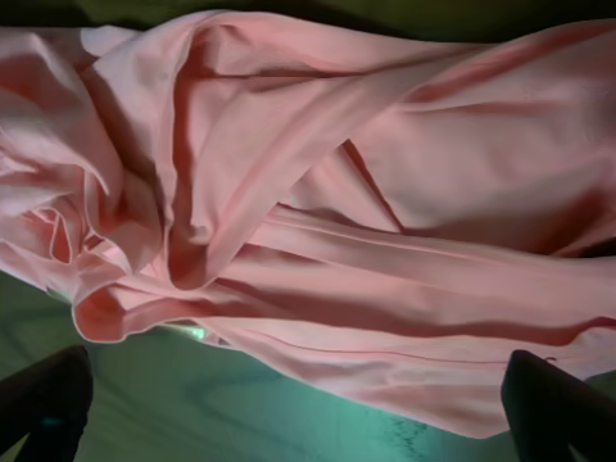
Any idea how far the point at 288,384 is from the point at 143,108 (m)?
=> 0.180m.
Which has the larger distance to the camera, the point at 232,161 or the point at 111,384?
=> The point at 111,384.
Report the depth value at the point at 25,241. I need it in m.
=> 0.232m.
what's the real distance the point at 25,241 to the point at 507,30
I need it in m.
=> 0.268m.
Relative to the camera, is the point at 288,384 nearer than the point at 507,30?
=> No.
